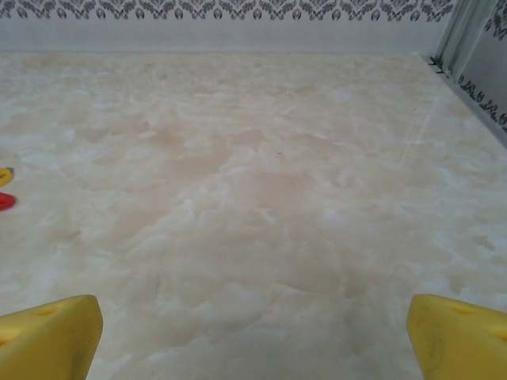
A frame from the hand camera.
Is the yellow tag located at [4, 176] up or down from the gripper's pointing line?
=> Down.
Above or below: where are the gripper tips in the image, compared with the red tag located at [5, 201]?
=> Below.
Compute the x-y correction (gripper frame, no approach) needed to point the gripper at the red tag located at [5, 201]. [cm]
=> Left 20.0 centimetres, then down 4.1 centimetres.
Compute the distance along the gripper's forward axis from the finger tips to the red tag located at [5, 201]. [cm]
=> 15.3 centimetres.
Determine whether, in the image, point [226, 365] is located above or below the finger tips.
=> Below.
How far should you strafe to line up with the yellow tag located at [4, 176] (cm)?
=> Left 21.9 centimetres.
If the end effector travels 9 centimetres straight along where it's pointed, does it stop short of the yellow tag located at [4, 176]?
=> Yes.
